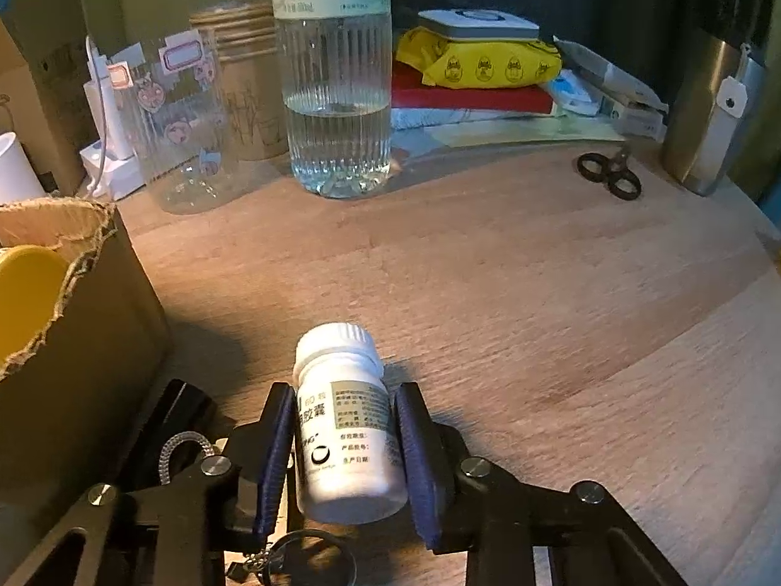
Input: 4 centimeters wide hole, the small white bottle pass or not
Output: Yes.
Input: From the camera, how far is the small white bottle in centimetres?
Output: The small white bottle sits about 8.7 centimeters away.
Input: distance the box at pixel x=50, y=420 and the small white bottle at pixel x=350, y=477
Answer in centimetres.
Output: The distance is about 8.6 centimeters.
